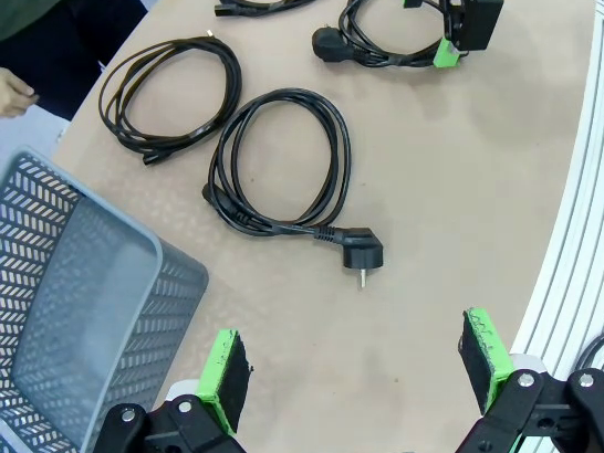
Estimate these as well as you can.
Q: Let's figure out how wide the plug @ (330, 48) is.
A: 0.035 m
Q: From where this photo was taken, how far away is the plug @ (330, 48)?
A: 0.417 m
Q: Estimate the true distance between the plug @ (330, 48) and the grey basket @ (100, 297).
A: 0.377 m
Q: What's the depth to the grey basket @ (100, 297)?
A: 0.373 m
